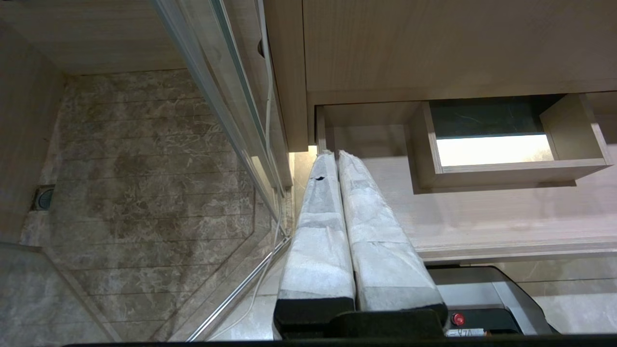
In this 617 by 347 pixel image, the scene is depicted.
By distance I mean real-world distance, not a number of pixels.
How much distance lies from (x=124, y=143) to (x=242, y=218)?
50.9cm

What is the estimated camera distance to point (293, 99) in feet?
2.22

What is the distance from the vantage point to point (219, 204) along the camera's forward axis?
1.04 metres

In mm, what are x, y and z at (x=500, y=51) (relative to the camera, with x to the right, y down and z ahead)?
(361, -241, 566)

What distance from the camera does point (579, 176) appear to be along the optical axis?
789 millimetres

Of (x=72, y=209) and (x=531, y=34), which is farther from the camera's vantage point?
(x=72, y=209)

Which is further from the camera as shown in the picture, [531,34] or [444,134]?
[444,134]

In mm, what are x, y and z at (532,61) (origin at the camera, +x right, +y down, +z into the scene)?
(443, -234, 594)

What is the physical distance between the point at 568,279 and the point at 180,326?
1208mm

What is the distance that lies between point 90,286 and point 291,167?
2.312 ft

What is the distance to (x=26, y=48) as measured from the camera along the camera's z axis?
106.2 centimetres

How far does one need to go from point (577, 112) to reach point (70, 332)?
1498 mm

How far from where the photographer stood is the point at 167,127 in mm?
1133

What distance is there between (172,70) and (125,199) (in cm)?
53.0

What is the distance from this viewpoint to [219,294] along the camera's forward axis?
93.5 cm

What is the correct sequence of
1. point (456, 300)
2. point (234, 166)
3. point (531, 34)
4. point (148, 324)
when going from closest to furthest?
point (531, 34) < point (456, 300) < point (148, 324) < point (234, 166)

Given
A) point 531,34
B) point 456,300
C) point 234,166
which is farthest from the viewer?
point 234,166

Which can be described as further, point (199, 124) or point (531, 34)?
point (199, 124)

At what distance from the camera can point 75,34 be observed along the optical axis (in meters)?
1.05

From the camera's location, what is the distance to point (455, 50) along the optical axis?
0.56m

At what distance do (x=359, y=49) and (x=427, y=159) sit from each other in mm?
341

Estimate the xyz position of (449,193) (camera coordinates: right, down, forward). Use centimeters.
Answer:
(38.1, 2.8, 81.6)

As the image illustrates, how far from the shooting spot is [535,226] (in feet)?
2.59
